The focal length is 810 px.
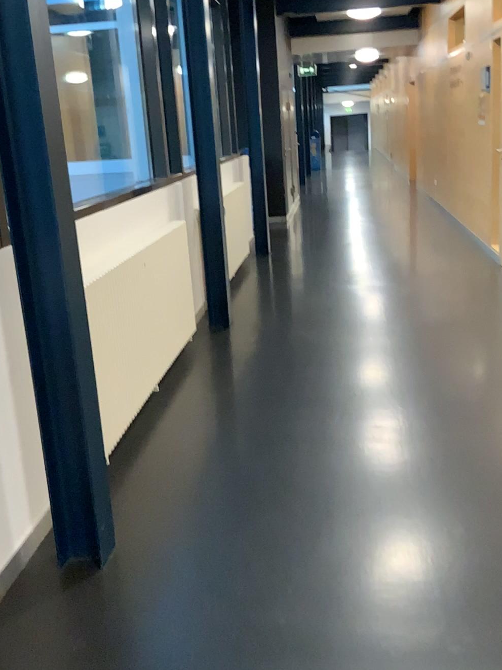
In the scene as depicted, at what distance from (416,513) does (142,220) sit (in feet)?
6.91

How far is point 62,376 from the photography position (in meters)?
2.63

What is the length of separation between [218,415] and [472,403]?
4.18 feet

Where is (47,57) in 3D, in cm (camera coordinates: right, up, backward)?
(-60, 82, -239)

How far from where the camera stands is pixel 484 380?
4318 millimetres

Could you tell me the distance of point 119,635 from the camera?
2.37 metres

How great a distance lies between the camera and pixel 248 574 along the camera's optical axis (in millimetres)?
2644

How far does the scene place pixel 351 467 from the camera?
339 cm

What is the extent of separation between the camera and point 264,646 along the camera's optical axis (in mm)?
2270

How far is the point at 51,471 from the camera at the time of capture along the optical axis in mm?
2741

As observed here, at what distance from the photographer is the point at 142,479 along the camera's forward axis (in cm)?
340

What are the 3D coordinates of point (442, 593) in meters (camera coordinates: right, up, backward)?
(0.58, -0.78, -2.46)

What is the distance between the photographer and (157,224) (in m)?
4.45

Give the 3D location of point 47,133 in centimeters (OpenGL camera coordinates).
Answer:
(-61, 60, -242)

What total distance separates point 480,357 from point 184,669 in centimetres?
302
